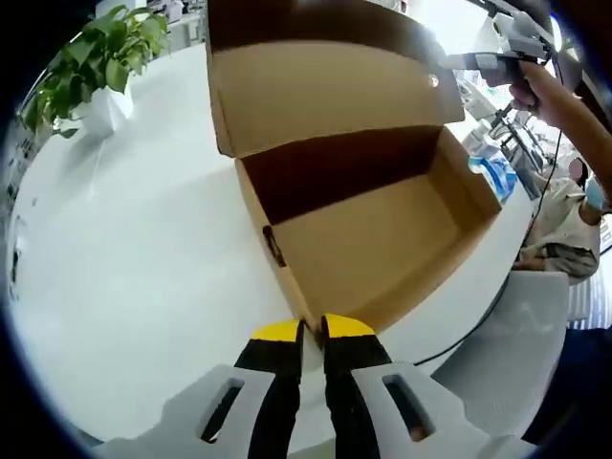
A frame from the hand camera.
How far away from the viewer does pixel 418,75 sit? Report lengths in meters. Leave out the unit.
0.169

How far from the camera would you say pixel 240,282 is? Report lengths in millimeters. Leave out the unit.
189

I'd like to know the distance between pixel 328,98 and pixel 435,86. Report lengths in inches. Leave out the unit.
6.8

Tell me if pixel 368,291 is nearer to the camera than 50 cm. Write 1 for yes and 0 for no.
1

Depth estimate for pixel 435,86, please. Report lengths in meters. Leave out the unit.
0.182

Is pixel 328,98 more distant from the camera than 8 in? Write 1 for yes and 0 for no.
0

